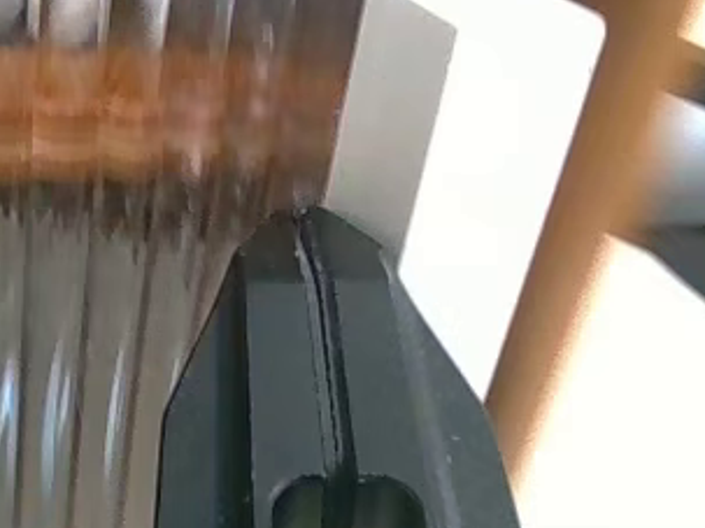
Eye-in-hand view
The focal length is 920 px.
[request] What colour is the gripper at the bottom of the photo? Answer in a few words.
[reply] Dark grey or black
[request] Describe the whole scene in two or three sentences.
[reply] A gripper reaches up from the bottom of a close-up view, with a clear, ridged surface on the left. A flat-sided white object is just to the right of its tip, and beyond that is a blurry brown band. The far right is very bright and out of focus.
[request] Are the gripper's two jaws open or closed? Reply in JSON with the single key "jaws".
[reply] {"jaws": "closed"}
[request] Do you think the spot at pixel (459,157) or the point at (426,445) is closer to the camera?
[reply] the point at (426,445)
